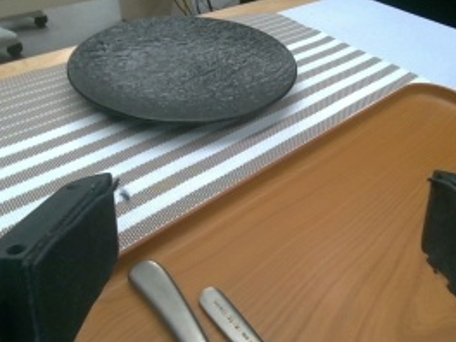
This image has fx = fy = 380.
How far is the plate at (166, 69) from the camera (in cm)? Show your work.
Actual size ≈ 20.0 cm
Edges: (68, 69), (296, 69)
Apparent size = 296 - 68 = 228 px
Depth = focal length * actual size / apparent size = 380 * 20.0 / 228 = 33.3 cm
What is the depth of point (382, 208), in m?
0.245
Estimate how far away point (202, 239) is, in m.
0.219
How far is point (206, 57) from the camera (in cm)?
37.9
